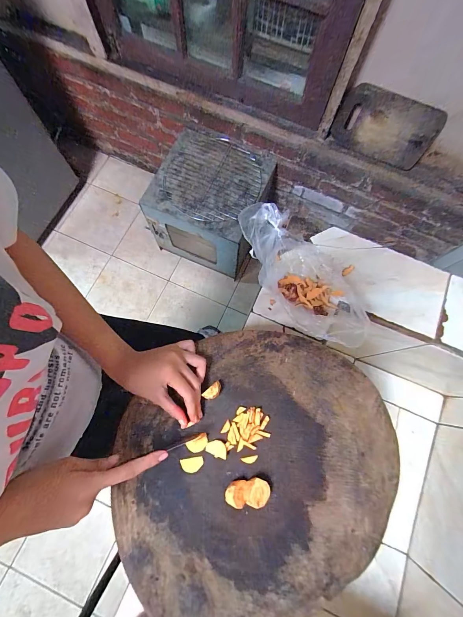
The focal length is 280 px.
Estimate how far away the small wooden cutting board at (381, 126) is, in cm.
89.2
